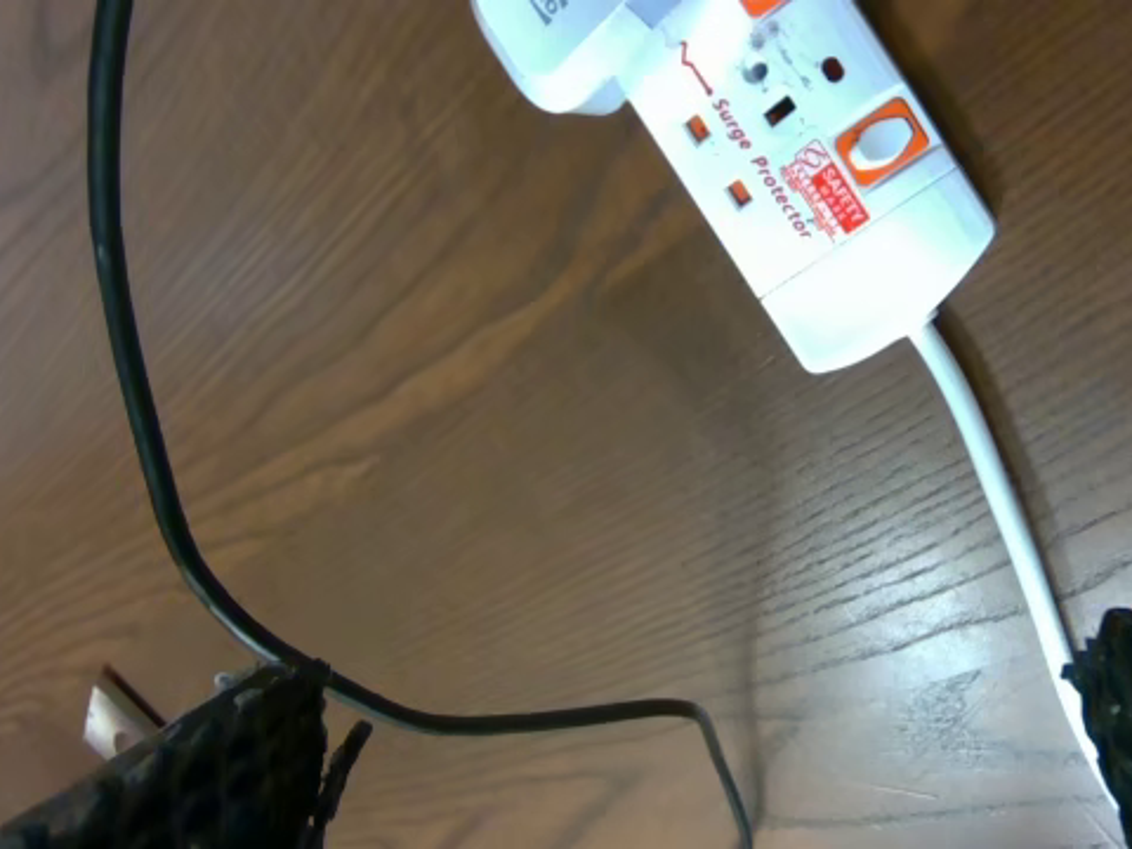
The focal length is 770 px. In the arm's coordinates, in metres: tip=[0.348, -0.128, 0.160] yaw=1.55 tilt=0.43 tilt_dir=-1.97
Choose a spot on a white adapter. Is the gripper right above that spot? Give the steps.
White adapter: pixel (779, 107)
Spot straight below the gripper: (885, 397)
Gap right in the image ≈ -0.032 m
Gap up in the image ≈ 0.085 m
Image right, in the arm's axes = (cos(yaw), sin(yaw)) = (cos(1.55), sin(1.55)) = (0.021, 1.000)
Image up, in the arm's axes = (-sin(yaw), cos(yaw)) = (-1.000, 0.021)
Move = gap right × image right + gap up × image up = -0.032 × (0.021, 1.000) + 0.085 × (-1.000, 0.021) = (-0.086, -0.030) m
New position = tip + move = (0.348, -0.128) + (-0.086, -0.030) = (0.262, -0.158) m
Length of the move = √((-0.086)² + (-0.030)²) = 0.091 m
Lined up (within 0.02 m)? 0.091 ≥ 0.02, so no
